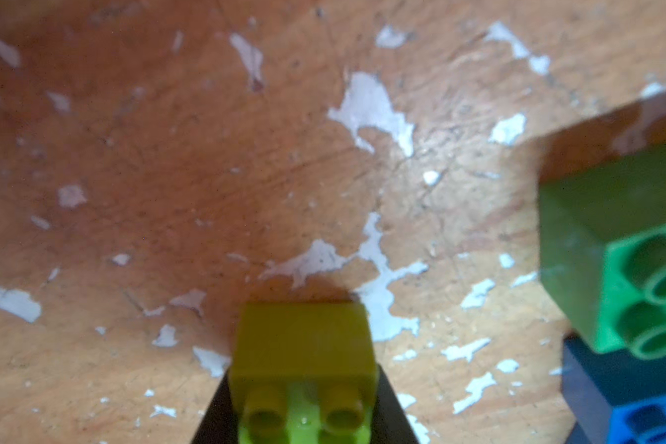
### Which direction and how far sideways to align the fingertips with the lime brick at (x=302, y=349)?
Left by 0.001 metres

